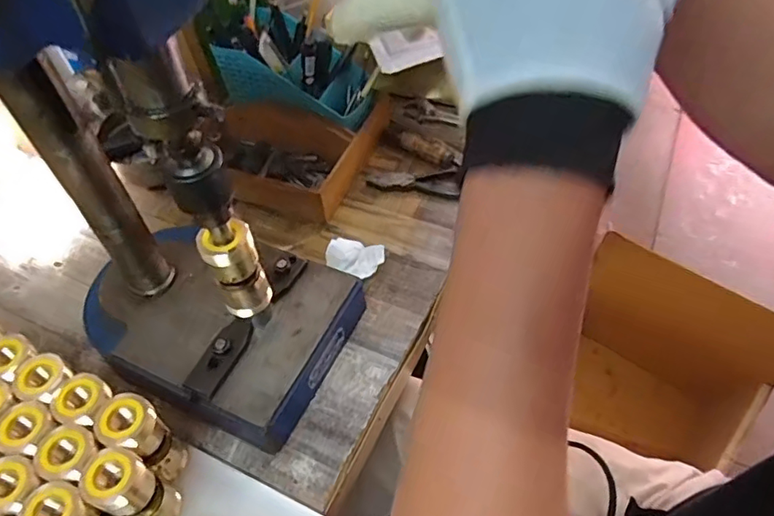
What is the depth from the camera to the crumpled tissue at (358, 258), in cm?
57.3
